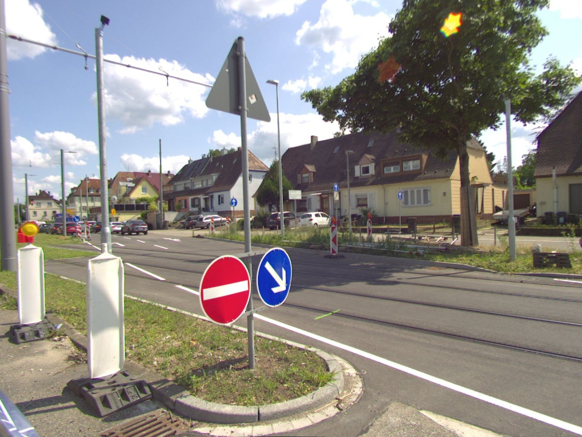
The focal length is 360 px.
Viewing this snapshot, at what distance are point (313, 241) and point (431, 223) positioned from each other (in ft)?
49.5

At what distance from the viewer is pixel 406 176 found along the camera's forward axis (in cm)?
3005

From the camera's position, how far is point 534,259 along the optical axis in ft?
31.2

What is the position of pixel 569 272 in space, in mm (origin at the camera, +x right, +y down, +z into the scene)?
(6248, 1178, 8244)

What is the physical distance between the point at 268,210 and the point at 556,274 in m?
35.5

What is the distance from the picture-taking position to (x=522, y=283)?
759 cm

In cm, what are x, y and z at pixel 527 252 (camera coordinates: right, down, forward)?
(697, 97, 1080)

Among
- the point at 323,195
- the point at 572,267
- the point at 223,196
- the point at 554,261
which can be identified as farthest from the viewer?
the point at 223,196

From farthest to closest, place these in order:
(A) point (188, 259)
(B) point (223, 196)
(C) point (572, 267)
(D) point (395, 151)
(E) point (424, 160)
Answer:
(B) point (223, 196) > (D) point (395, 151) > (E) point (424, 160) > (A) point (188, 259) > (C) point (572, 267)

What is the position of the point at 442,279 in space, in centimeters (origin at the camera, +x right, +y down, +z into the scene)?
(329, 130, 796)

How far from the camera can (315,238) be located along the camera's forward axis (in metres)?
16.7

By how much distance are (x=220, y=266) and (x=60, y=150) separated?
110 feet

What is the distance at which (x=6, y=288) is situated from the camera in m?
7.52

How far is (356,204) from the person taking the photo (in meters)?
33.8

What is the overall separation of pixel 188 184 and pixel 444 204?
4113 centimetres

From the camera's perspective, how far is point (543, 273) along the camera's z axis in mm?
8451

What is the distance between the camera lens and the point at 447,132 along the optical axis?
15.4 metres

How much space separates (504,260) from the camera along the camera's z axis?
982 centimetres

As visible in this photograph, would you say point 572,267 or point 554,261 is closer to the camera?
point 572,267

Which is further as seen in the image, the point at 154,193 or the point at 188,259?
the point at 154,193

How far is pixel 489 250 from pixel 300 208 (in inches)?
1078

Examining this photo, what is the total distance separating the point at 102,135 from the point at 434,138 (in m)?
15.0
